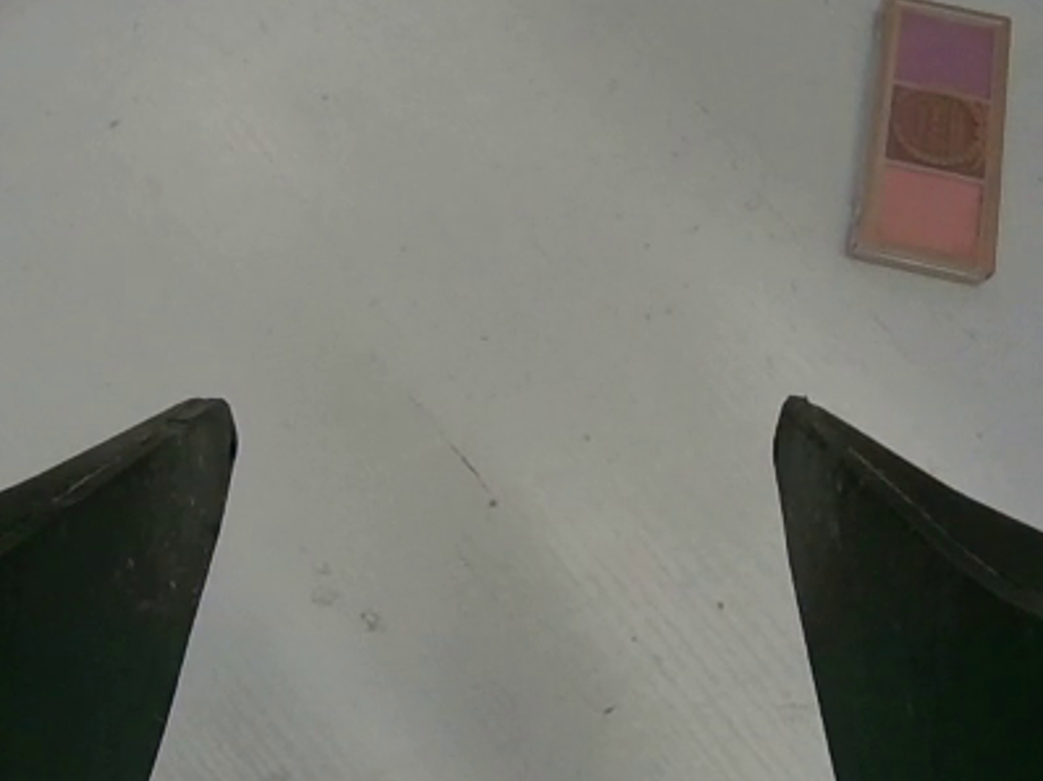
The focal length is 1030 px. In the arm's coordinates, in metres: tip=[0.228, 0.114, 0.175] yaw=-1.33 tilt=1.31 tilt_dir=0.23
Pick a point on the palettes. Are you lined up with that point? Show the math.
Palettes: pixel (931, 134)
Spot straight below the gripper: (495, 599)
Gap right in the image ≈ 0.145 m
Gap up in the image ≈ 0.155 m
Image right, in the arm's axes = (cos(yaw), sin(yaw)) = (cos(-1.33), sin(-1.33)) = (0.238, -0.971)
Image up, in the arm's axes = (-sin(yaw), cos(yaw)) = (0.971, 0.238)
Move = gap right × image right + gap up × image up = 0.145 × (0.238, -0.971) + 0.155 × (0.971, 0.238) = (0.185, -0.104) m
Target = tip + move = (0.228, 0.114) + (0.185, -0.104) = (0.413, 0.010) m
Distance to move = √(0.185² + (-0.104)²) = 0.212 m
Lined up (within 0.02 m)? 0.212 ≥ 0.02, so no
